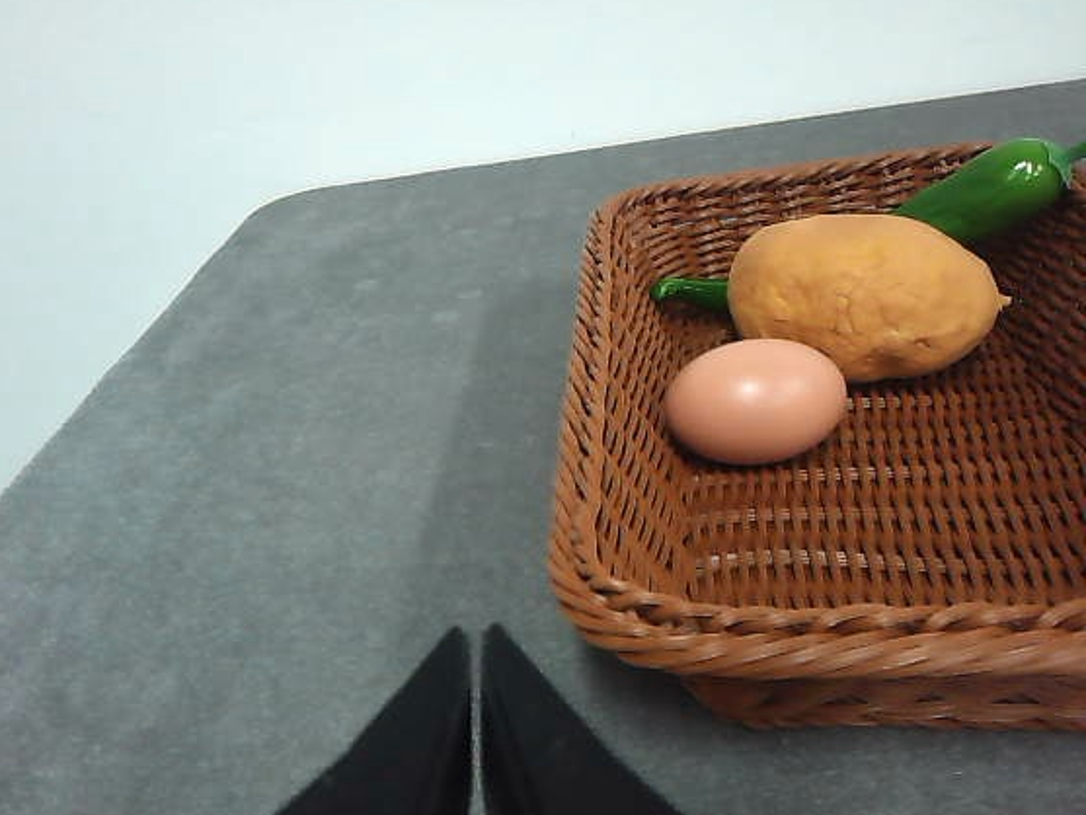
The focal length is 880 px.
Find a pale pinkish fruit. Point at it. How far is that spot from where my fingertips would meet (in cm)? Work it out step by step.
Where the fingertips would meet: pixel (484, 652), depth ~ 12.3 cm
Pale pinkish fruit: pixel (757, 400), depth ~ 29.2 cm
Ahead = object depth - fingertip depth = 29.2 - 12.3 = 16.9 cm
Right of the fingertips ~ 9.1 cm
Down from the fingertips ~ -4.3 cm
Distance = sqrt(ahead**2 + right**2 + down**2) = sqrt(16.9**2 + 9.1**2 + (-4.3)**2) = 19.7 cm
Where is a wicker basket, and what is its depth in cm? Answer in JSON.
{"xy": [620, 597], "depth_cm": 20.5}
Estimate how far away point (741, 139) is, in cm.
65.3
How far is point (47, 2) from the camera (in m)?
0.685
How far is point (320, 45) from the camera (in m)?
0.682
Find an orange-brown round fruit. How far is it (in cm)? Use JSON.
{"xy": [860, 297], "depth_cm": 30.8}
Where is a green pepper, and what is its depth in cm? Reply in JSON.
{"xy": [999, 184], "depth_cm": 34.2}
